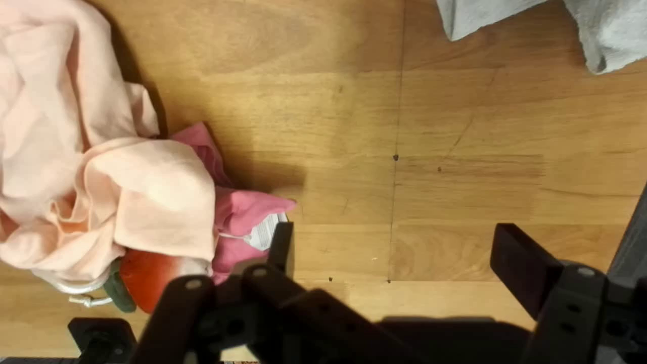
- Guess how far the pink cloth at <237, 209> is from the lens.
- It's roughly 31.5 cm from the lens.
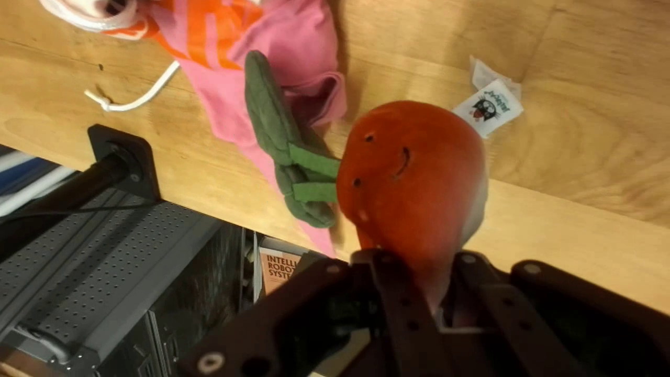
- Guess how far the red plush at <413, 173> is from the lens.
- It's roughly 12.6 cm from the lens.
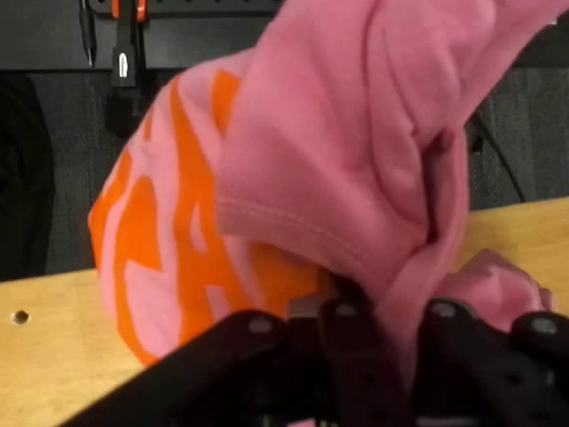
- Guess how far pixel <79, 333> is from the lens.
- It's roughly 38.8 cm from the lens.
